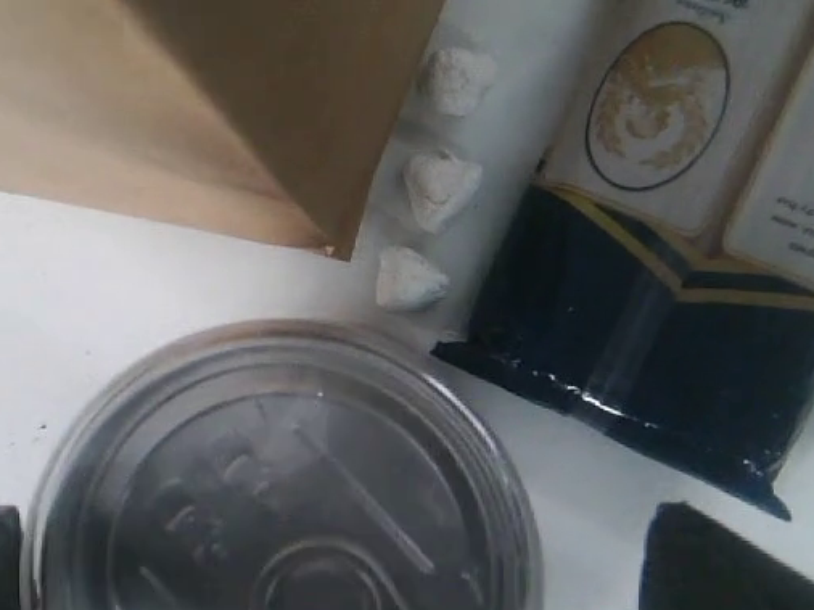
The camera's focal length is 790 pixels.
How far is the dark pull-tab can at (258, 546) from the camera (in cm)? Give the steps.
Physical size ≈ 7.5 cm
Edges: (23, 546), (539, 546)
Size in pixels = 539 - 23 = 516 px
Depth = focal length × physical size / size in pixels = 790 × 7.5 / 516 = 11.5 cm
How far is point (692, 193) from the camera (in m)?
0.201
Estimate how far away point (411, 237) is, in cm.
23.0
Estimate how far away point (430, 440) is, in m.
0.116
